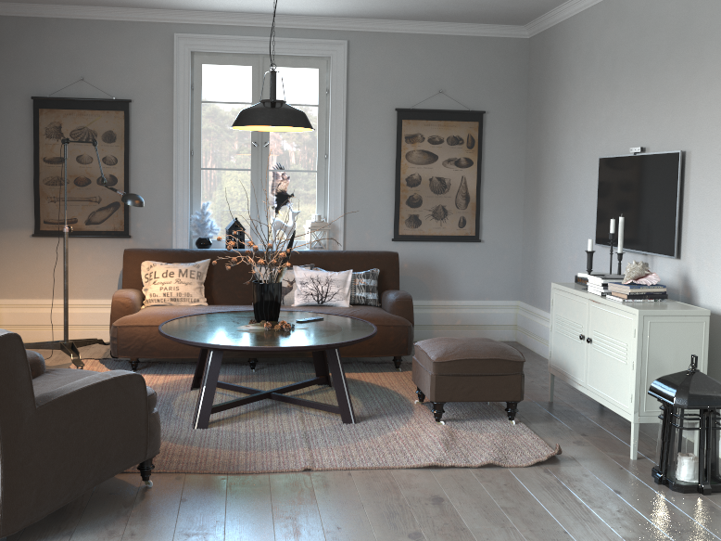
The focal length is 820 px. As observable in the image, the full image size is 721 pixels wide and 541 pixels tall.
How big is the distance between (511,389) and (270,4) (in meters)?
3.56

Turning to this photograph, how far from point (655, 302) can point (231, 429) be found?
7.78 ft

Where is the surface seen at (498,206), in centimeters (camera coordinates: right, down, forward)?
(121, -56, 723)

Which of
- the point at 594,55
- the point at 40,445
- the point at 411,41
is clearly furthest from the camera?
the point at 411,41

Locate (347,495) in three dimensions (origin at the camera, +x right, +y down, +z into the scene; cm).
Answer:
(-6, 97, 360)

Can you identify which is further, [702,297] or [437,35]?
[437,35]

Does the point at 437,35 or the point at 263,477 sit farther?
the point at 437,35

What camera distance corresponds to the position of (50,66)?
259 inches

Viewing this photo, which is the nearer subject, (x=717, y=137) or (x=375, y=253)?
(x=717, y=137)

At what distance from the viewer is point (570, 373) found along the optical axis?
16.2ft

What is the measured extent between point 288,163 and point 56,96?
6.47 ft

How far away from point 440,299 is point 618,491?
361cm

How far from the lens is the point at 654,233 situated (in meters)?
4.90

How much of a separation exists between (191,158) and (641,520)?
4.73m

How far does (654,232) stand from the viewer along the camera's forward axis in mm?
4902

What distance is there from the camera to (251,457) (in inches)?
158

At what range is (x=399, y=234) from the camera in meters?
7.10

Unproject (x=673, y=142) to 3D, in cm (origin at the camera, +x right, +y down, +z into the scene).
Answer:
(180, -74, 476)

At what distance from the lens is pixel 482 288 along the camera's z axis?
23.9ft

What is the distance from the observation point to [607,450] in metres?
4.32

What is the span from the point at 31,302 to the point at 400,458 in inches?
158

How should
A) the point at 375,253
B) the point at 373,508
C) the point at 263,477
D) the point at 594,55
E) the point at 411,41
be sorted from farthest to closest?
the point at 411,41, the point at 375,253, the point at 594,55, the point at 263,477, the point at 373,508

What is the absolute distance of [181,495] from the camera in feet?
11.6
